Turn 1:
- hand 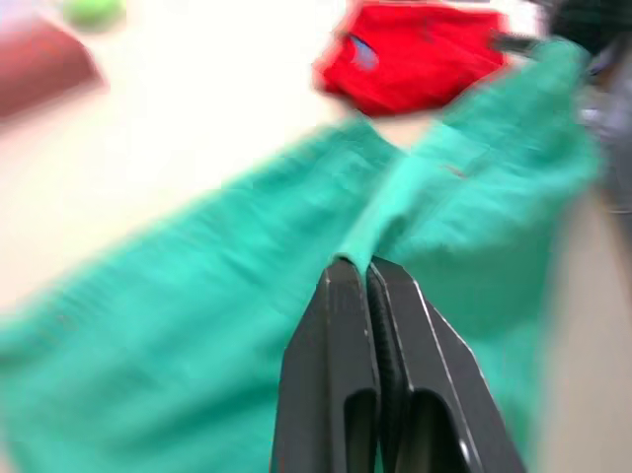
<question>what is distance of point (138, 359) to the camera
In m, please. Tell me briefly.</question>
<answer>Point (138, 359) sits about 0.225 m away.</answer>
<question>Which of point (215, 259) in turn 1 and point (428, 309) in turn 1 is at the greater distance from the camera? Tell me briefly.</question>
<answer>It's point (215, 259) in turn 1.</answer>
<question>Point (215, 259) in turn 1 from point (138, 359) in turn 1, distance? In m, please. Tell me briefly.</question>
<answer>Around 0.079 m, point to point.</answer>
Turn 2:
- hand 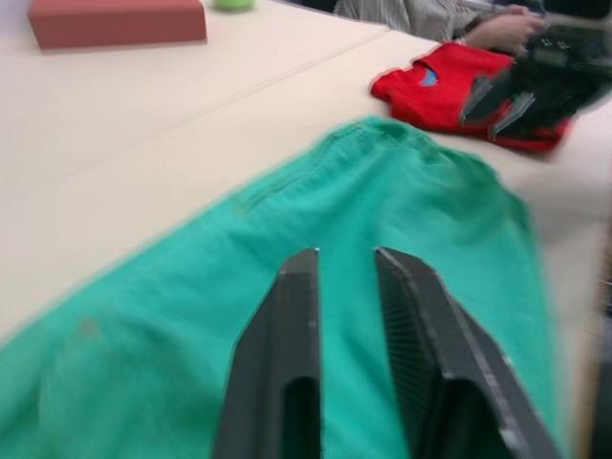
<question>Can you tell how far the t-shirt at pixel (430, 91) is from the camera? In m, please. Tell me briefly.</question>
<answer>Depth: 0.441 m.</answer>
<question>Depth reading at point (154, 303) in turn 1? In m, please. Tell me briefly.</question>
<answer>It's 0.248 m away.</answer>
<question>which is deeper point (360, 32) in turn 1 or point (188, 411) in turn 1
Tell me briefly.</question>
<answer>point (360, 32) in turn 1</answer>
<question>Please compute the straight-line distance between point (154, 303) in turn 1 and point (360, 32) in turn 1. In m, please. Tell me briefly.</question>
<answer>~0.372 m</answer>
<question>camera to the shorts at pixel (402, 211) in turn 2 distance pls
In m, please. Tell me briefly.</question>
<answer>I'd say 0.271 m.</answer>
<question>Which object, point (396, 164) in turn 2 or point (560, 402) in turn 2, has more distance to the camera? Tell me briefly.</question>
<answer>Point (396, 164) in turn 2 is the more distant one.</answer>
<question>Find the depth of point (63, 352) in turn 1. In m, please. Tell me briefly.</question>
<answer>I'd say 0.235 m.</answer>
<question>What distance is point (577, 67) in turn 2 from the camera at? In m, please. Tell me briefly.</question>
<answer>Looks like 0.233 m.</answer>
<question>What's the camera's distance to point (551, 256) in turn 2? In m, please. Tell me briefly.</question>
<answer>0.281 m, roughly.</answer>
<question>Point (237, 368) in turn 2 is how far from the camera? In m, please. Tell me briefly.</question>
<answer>Point (237, 368) in turn 2 sits about 0.063 m away.</answer>
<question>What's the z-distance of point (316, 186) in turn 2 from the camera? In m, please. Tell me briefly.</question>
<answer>Close to 0.283 m.</answer>
